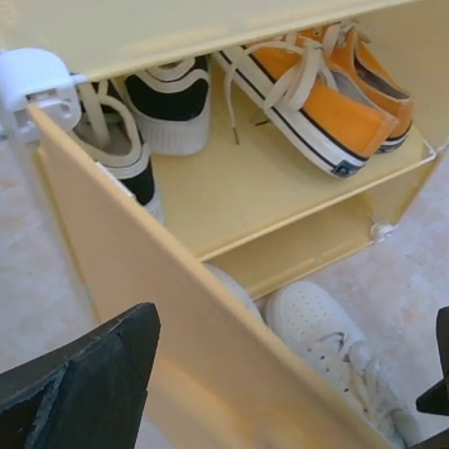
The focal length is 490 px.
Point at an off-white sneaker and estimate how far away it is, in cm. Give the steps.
Location: (304, 315)
Edge pixels: (279, 291), (418, 430)
Span in pixels = √((418 − 279)² + (430 − 291)²) = 197 px
True span ≈ 18.7 cm
Depth = focal length × true span ÷ span in pixels = 490 × 18.7 ÷ 197 = 46.5 cm
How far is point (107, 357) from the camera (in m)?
0.115
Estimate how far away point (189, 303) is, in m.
0.184
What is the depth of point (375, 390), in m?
0.426
